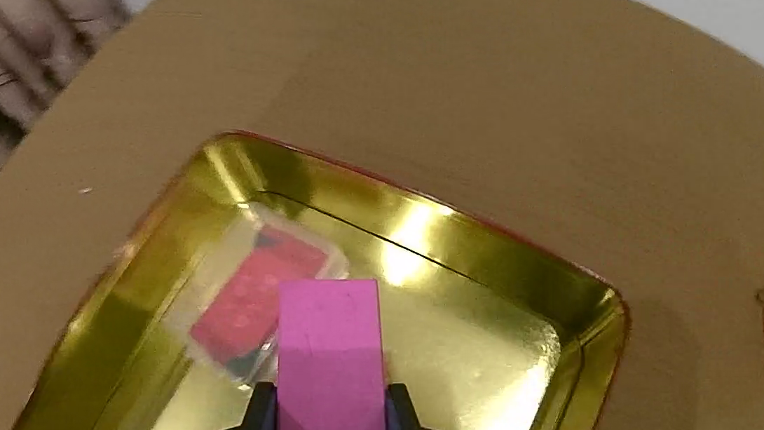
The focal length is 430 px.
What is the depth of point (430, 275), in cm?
20.3
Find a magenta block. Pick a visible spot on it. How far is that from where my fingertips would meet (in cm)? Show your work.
Where the fingertips would meet: at (339, 394), depth ≈ 12.9 cm
Magenta block: at (330, 346), depth ≈ 12.5 cm
Ahead = object depth - fingertip depth = 12.5 - 12.9 = -0.4 cm
Right of the fingertips ≈ -0.3 cm
Down from the fingertips ≈ -1.6 cm
Distance = sqrt(ahead^2 + right^2 + down^2) = sqrt((-0.4)^2 + (-0.3)^2 + (-1.6)^2) = 1.7 cm
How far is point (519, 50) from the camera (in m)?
0.27
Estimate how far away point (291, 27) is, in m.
0.31
